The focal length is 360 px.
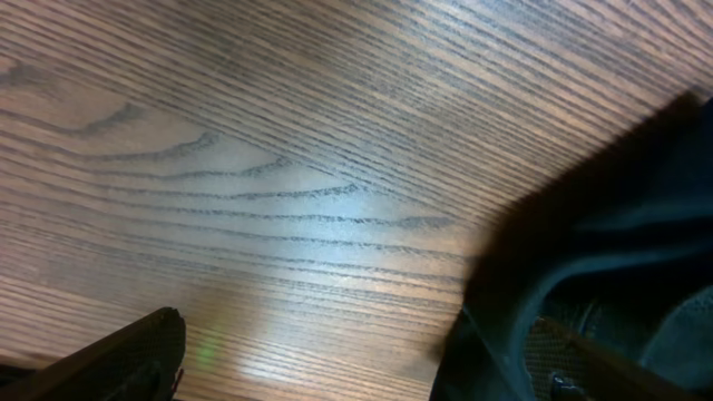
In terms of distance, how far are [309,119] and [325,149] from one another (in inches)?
0.57

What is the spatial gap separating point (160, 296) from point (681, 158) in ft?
0.827

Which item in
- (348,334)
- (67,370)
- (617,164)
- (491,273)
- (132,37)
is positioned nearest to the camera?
(67,370)

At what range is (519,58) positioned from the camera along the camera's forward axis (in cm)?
13.3

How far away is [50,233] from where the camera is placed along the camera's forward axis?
6.87 inches

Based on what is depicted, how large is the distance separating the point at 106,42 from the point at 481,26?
135mm

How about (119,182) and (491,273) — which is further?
(491,273)

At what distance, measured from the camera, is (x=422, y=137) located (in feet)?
0.489

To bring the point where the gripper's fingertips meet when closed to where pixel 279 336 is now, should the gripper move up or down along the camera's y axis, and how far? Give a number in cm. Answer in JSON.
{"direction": "down", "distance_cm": 4.7}

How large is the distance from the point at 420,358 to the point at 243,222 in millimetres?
140

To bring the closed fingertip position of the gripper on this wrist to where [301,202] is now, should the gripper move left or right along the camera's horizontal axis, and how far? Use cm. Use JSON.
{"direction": "left", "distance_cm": 2.5}

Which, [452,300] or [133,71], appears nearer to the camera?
[133,71]

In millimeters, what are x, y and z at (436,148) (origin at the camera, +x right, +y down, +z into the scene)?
(33, -22, 152)

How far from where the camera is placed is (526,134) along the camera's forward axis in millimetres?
148

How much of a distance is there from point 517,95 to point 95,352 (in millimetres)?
150

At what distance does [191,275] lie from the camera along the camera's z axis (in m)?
0.189

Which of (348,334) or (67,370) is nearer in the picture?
(67,370)

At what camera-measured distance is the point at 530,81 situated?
0.137m

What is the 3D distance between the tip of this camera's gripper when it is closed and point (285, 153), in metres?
0.084

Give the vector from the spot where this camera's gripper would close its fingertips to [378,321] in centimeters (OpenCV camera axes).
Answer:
(1.3, 3.5, 11.3)

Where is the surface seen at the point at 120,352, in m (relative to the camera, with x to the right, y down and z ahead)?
(-0.047, 0.030, 0.071)

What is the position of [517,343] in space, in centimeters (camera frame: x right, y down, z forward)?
(6.6, 5.9, 14.8)

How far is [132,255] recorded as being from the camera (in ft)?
0.598

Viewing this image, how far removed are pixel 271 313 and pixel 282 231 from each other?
5.9 cm

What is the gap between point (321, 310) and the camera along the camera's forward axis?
203mm

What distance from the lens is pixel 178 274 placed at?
0.620 feet

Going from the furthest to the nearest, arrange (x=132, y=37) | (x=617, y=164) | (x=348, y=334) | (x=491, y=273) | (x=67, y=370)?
(x=348, y=334)
(x=491, y=273)
(x=617, y=164)
(x=132, y=37)
(x=67, y=370)
